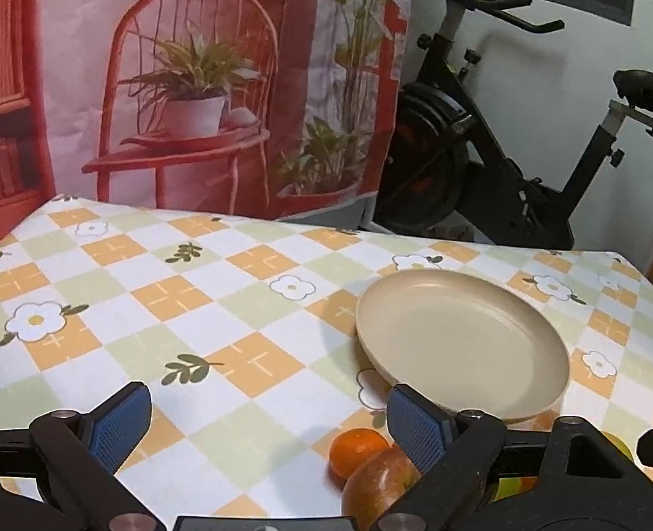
distance from the surface at (18, 516) to the surface at (469, 0)?
Options: 130.0 centimeters | 412.6 centimeters | 231.6 centimeters
130.0 centimeters
Give me the depth of the surface at (489, 73).
Options: 315.7 centimeters | 147.2 centimeters
147.2 centimeters
Which of these two is further from the camera: the surface at (549, 11), the surface at (207, 203)?
Options: the surface at (549, 11) | the surface at (207, 203)
the surface at (549, 11)
Next: depth of the surface at (33, 206) minus depth of the surface at (18, 516).
Options: 62.3 centimeters | 100.5 centimeters
62.3 centimeters
Checking: how far is the surface at (13, 376) from my camera right now?
Options: 127.7 centimeters | 27.2 centimeters | 76.3 centimeters | 45.6 centimeters
27.2 centimeters
the depth at the surface at (469, 0)?
Options: 56.2 centimeters | 102.7 centimeters | 30.8 centimeters | 16.9 centimeters
102.7 centimeters
